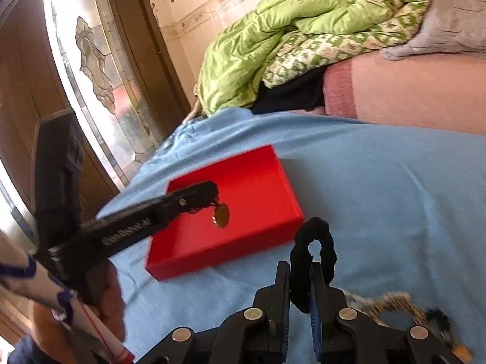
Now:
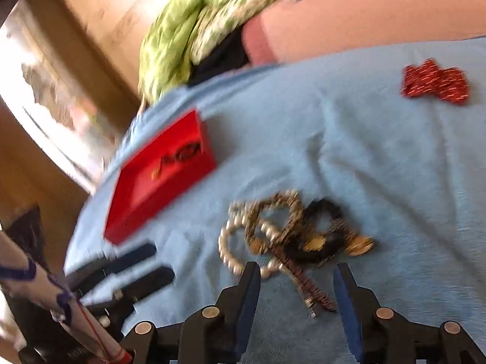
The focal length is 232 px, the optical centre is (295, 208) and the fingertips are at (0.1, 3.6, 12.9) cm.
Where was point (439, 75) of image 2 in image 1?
out of view
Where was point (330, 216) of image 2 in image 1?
[437, 323]
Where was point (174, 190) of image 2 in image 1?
[249, 247]
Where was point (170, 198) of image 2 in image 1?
[242, 253]
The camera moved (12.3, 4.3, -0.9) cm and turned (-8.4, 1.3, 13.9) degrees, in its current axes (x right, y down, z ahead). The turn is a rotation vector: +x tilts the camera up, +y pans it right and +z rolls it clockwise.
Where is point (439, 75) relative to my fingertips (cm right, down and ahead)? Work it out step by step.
Same point in image 1: out of view, so can't triangulate
Depth ≈ 20.1 cm
Right of the camera ≈ 17.0 cm
Down from the camera ≈ -15.8 cm
From the fingertips = (right, down, depth) − fingertips = (17.0, -15.8, 20.1) − (0.1, 3.6, 12.9) = (16.9, -19.4, 7.2) cm
Between the fingers? no
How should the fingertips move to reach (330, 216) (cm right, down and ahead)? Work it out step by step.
Same point in image 1: (437, 323)
Lens distortion: too large to triangulate
Depth ≈ 19.3 cm
Right of the camera = (x − centre x) × depth / focal length = (330 − 295) × 19.3 / 232 = 2.9 cm
Down from the camera = (y − centre y) × depth / focal length = (216 − 208) × 19.3 / 232 = 0.7 cm
From the fingertips = (right, down, depth) − fingertips = (2.9, 0.7, 19.3) − (0.1, 3.6, 12.9) = (2.8, -2.9, 6.4) cm
Between the fingers? no
